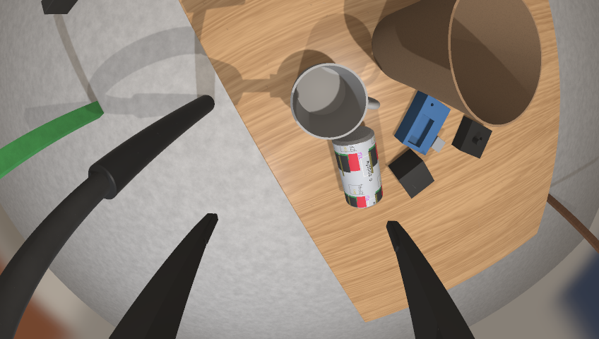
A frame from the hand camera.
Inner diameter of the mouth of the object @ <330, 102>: 3.5 inches
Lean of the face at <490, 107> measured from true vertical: 2 degrees
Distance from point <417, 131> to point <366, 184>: 5.1 inches
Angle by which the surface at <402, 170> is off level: 90 degrees
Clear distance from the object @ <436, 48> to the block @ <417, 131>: 0.6 inches
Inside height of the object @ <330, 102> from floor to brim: 3.5 inches
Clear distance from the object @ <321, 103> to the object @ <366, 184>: 0.9 inches
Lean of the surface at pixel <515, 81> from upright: 2 degrees
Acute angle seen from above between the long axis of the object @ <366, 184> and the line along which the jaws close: 72 degrees
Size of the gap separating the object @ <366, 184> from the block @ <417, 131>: 1.8 inches
